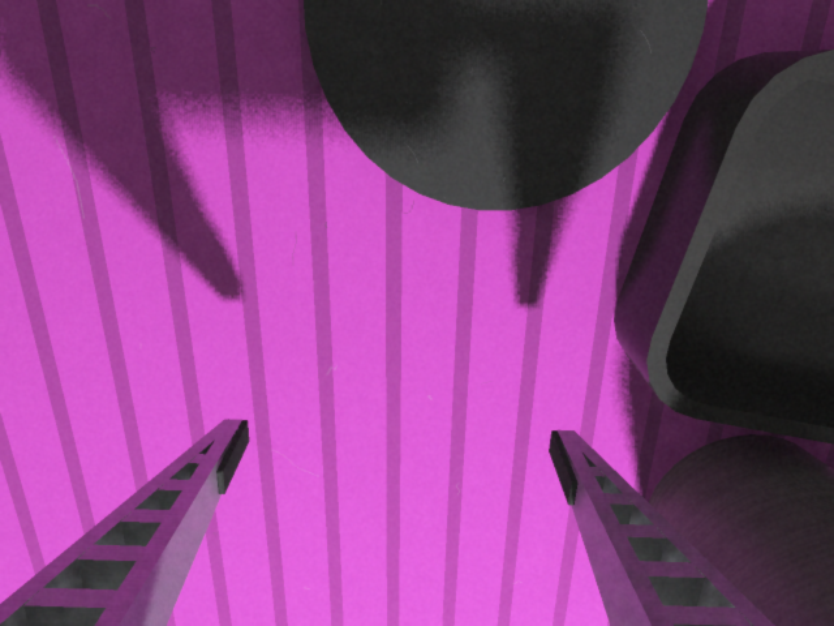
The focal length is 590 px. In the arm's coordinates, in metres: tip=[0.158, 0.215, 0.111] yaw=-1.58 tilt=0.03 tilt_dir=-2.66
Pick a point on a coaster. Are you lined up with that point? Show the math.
Coaster: at (501, 89)
Spot straight below the gripper: (401, 367)
Error right in the image ≈ 0.021 m
Error up in the image ≈ 0.077 m
Image right, in the arm's axes = (cos(yaw), sin(yaw)) = (cos(-1.58), sin(-1.58)) = (-0.009, -1.000)
Image up, in the arm's axes = (-sin(yaw), cos(yaw)) = (1.000, -0.009)
Move = error right × image right + error up × image up = 0.021 × (-0.009, -1.000) + 0.077 × (1.000, -0.009) = (0.077, -0.022) m
New position = tip + move = (0.158, 0.215) + (0.077, -0.022) = (0.235, 0.193) m
Distance to move = √(0.077² + (-0.022)²) = 0.080 m
Lined up (within 0.02 m)? 0.080 ≥ 0.02, so no
